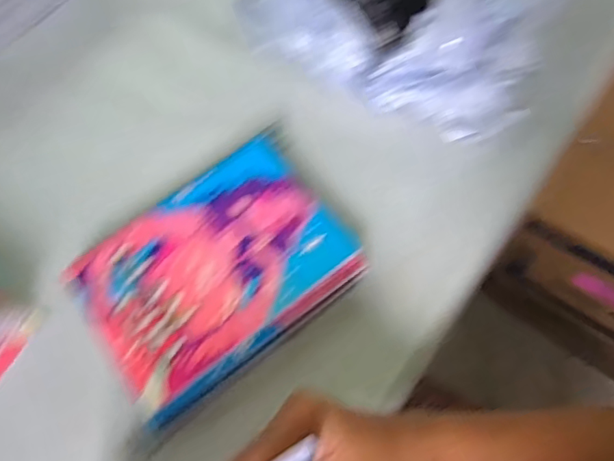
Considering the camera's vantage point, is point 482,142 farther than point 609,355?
No

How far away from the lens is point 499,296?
1133 millimetres

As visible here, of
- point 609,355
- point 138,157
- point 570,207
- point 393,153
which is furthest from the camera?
point 609,355

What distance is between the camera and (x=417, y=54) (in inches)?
19.49

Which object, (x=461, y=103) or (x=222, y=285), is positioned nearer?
(x=222, y=285)

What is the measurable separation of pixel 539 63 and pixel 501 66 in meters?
0.046

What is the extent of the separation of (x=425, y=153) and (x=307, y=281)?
0.547 ft

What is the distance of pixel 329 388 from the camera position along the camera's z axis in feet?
1.409

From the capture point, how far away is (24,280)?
48.0 centimetres

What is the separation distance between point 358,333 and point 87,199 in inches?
11.09

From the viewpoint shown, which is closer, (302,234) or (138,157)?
(302,234)

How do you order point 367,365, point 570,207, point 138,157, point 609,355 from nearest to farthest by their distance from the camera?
point 367,365, point 138,157, point 570,207, point 609,355

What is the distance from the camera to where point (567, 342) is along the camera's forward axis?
3.660 ft

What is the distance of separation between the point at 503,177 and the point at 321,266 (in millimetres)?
199

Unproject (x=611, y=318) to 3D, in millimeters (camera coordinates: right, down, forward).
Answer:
(533, 153, 928)

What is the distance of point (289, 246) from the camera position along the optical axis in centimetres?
44.9

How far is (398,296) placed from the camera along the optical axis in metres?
0.455

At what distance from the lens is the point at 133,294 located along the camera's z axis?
445 millimetres

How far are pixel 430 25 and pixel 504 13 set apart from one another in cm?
6.9

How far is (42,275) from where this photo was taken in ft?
1.597

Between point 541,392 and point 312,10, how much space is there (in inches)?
34.51

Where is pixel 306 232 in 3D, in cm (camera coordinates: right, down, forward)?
(0.1, 0.1, 45.2)

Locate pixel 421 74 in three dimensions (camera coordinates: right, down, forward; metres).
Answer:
(0.109, -0.147, 0.498)
